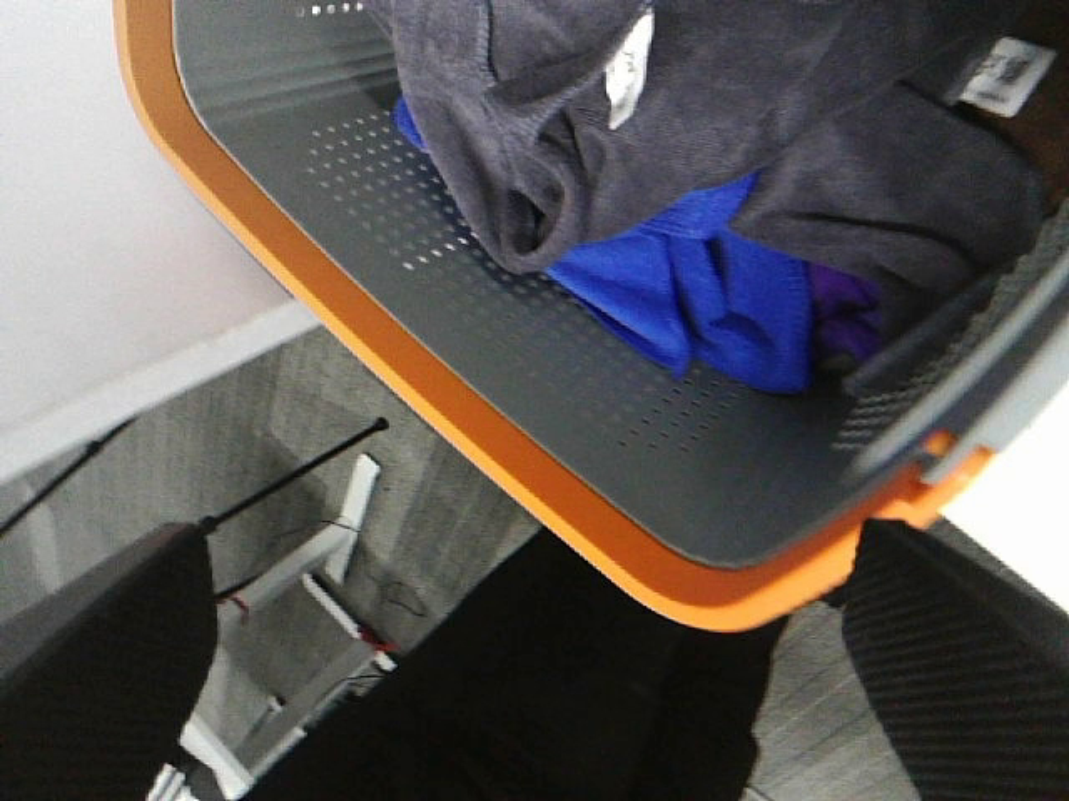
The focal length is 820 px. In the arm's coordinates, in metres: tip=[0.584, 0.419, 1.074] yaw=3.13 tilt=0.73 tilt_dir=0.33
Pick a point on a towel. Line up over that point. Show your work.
Towel: pixel (735, 99)
Going straight down, the gripper lands at: (1035, 120)
Error right in the image ≈ -0.088 m
Error up in the image ≈ 0.006 m
Image right, in the arm's axes = (cos(yaw), sin(yaw)) = (cos(3.13), sin(3.13)) = (-1.000, 0.012)
Image up, in the arm's axes = (-sin(yaw), cos(yaw)) = (-0.012, -1.000)
Move = error right × image right + error up × image up = -0.088 × (-1.000, 0.012) + 0.006 × (-0.012, -1.000) = (0.088, -0.007) m
Target = tip + move = (0.584, 0.419) + (0.088, -0.007) = (0.672, 0.412) m
Length of the move = √(0.088² + (-0.007)²) = 0.088 m
Lined up before the move (within 0.02 m)? 0.088 ≥ 0.02, so no
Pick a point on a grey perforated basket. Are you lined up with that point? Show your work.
Grey perforated basket: pixel (501, 453)
Going straight down, the gripper lands at: (1035, 120)
Error right in the image ≈ -0.122 m
Error up in the image ≈ -0.126 m
Image right, in the arm's axes = (cos(yaw), sin(yaw)) = (cos(3.13), sin(3.13)) = (-1.000, 0.012)
Image up, in the arm's axes = (-sin(yaw), cos(yaw)) = (-0.012, -1.000)
Move = error right × image right + error up × image up = -0.122 × (-1.000, 0.012) + (-0.126) × (-0.012, -1.000) = (0.124, 0.125) m
Target = tip + move = (0.584, 0.419) + (0.124, 0.125) = (0.708, 0.544) m
Length of the move = √(0.124² + 0.125²) = 0.176 m
Lined up (within 0.02 m)? 0.176 ≥ 0.02, so no
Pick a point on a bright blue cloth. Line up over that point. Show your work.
Bright blue cloth: pixel (702, 284)
Going straight down, the gripper lands at: (1035, 120)
Error right in the image ≈ -0.107 m
Error up in the image ≈ -0.094 m
Image right, in the arm's axes = (cos(yaw), sin(yaw)) = (cos(3.13), sin(3.13)) = (-1.000, 0.012)
Image up, in the arm's axes = (-sin(yaw), cos(yaw)) = (-0.012, -1.000)
Move = error right × image right + error up × image up = -0.107 × (-1.000, 0.012) + (-0.094) × (-0.012, -1.000) = (0.108, 0.093) m
Target = tip + move = (0.584, 0.419) + (0.108, 0.093) = (0.692, 0.512) m
Length of the move = √(0.108² + 0.093²) = 0.143 m
Lined up before the move (within 0.02 m)? 0.143 ≥ 0.02, so no
